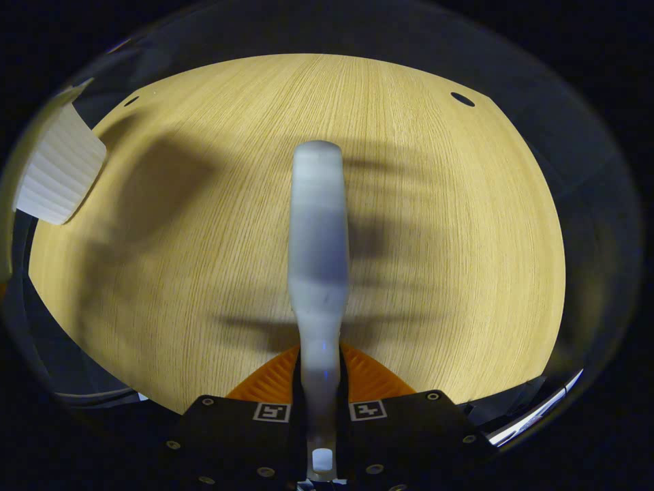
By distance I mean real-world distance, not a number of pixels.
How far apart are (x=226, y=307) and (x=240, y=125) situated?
0.21 meters

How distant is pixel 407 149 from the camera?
0.631 ft

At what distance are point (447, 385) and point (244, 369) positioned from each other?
180mm

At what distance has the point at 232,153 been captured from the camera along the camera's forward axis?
0.18 meters

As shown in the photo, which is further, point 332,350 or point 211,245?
point 211,245

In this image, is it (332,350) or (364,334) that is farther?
(364,334)

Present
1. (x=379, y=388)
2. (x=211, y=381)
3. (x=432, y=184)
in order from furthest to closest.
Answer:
(x=432, y=184) → (x=211, y=381) → (x=379, y=388)

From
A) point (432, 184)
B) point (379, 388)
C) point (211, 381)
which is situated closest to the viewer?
point (379, 388)

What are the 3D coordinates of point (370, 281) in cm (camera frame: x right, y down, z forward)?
(3.3, 3.1, 15.9)

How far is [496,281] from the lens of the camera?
0.535 ft

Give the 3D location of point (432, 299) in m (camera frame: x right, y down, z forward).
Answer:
(0.086, 0.048, 0.157)

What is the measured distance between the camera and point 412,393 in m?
0.07

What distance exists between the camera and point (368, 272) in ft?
0.53

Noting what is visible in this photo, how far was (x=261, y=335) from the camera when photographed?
0.474 ft

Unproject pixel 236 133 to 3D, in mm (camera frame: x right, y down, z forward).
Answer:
(-94, -138, 190)

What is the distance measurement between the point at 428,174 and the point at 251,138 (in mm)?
179

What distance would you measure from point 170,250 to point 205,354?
106mm

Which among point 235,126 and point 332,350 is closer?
point 332,350

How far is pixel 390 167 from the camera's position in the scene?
0.18 meters

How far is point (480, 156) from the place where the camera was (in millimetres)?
200

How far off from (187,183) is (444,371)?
0.31 meters

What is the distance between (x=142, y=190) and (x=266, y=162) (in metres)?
0.15

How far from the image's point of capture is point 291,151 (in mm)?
184
